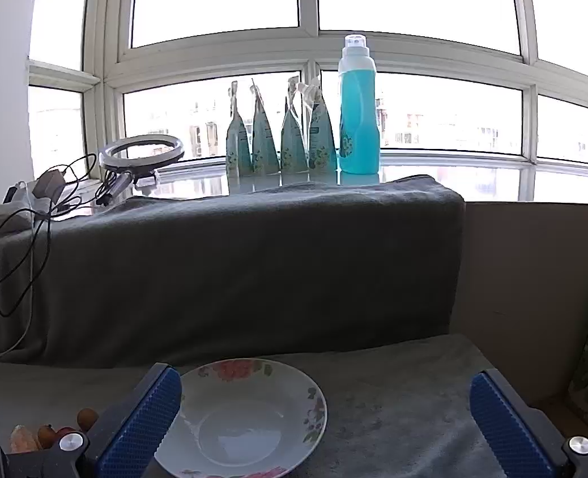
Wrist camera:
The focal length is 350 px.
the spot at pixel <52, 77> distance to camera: 72.6 cm.
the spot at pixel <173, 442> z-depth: 27.9 cm.
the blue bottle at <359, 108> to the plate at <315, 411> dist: 57.4 cm.
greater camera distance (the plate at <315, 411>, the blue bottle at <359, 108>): The blue bottle.
